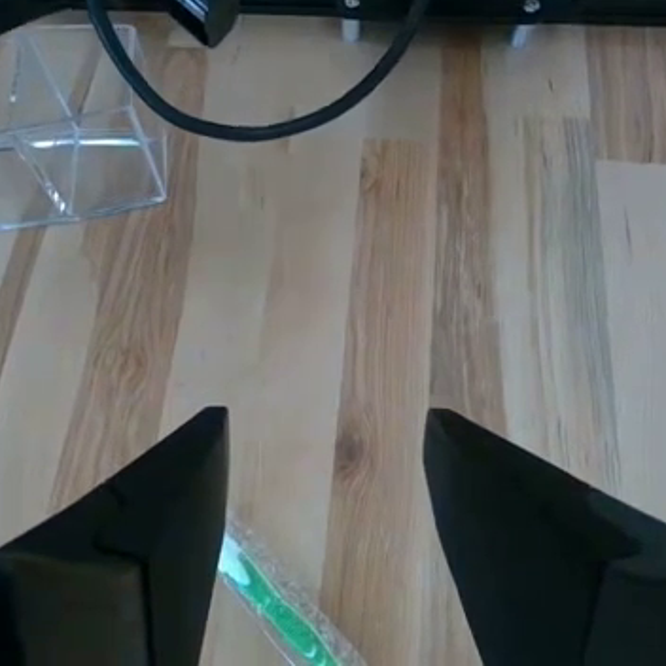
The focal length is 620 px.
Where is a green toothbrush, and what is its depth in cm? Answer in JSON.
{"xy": [279, 600], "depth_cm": 26.3}
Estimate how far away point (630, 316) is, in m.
0.308
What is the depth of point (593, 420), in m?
0.290
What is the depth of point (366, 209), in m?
0.344
